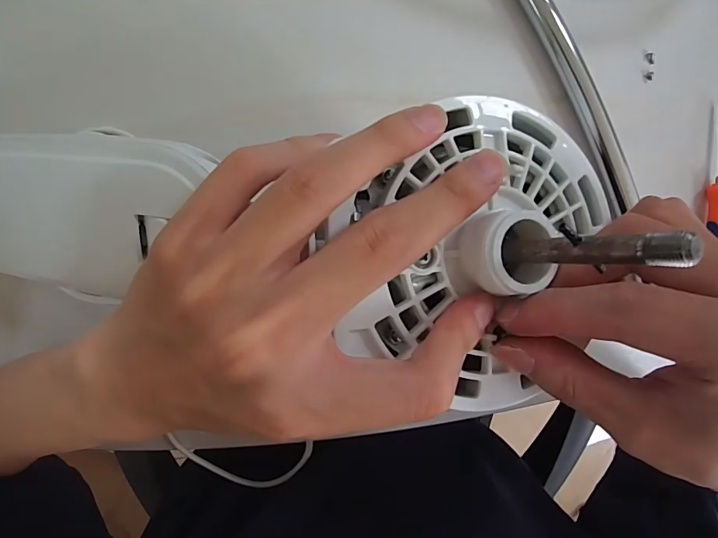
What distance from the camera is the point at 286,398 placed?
132 mm

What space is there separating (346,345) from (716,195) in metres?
0.389

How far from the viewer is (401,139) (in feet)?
0.471

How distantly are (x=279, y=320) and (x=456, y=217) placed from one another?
0.203 ft

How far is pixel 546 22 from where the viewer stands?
29.0 centimetres

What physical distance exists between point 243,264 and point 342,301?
30mm

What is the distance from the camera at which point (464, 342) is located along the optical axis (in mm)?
151

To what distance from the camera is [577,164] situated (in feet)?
0.584

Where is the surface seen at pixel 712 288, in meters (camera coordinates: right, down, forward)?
(0.115, 0.007, 0.124)

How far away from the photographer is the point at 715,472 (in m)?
0.133

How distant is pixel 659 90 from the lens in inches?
12.82

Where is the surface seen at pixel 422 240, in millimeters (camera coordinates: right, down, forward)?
(19, -8, 139)

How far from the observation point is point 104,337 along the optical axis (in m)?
0.165

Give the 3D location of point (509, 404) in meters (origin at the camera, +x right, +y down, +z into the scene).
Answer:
(0.058, 0.052, 0.172)

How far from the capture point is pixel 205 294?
0.131m
